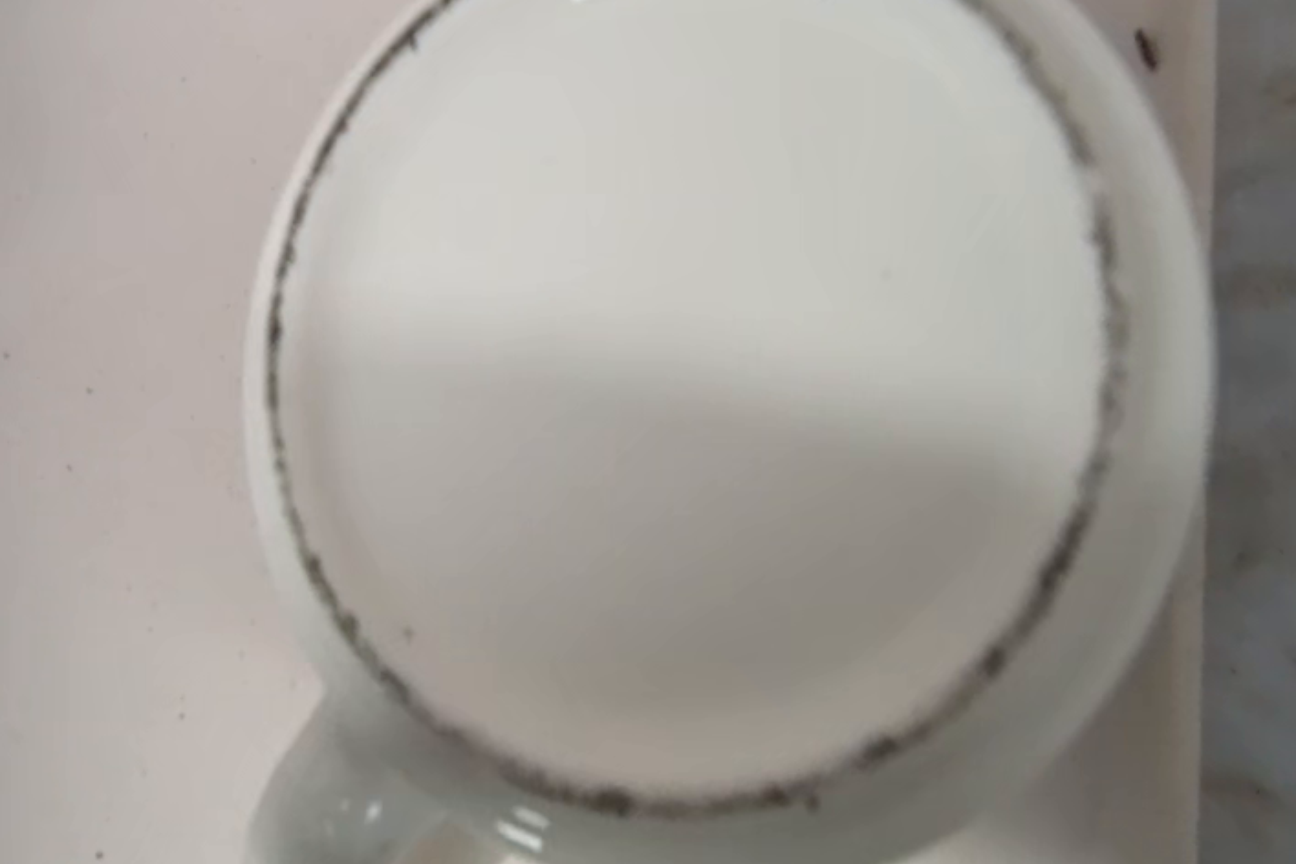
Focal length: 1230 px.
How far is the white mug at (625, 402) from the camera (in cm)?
9.9
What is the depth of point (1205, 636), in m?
0.15
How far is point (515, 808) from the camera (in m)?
0.10
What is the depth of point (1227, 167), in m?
0.16
